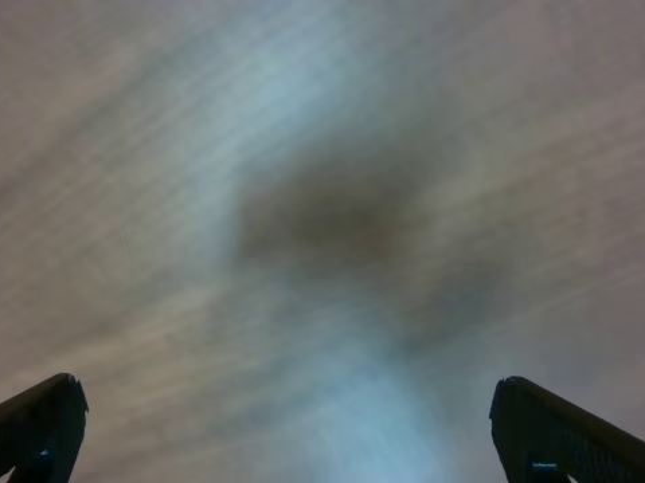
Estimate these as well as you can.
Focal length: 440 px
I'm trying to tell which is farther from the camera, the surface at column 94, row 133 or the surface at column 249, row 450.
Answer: the surface at column 249, row 450
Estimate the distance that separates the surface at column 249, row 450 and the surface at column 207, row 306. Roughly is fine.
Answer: around 9 cm
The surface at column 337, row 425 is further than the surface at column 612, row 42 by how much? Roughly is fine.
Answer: around 4 cm
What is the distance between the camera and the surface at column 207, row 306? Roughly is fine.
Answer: around 24 cm
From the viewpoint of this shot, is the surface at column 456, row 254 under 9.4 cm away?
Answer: no
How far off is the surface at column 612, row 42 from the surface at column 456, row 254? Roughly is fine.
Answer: around 12 cm
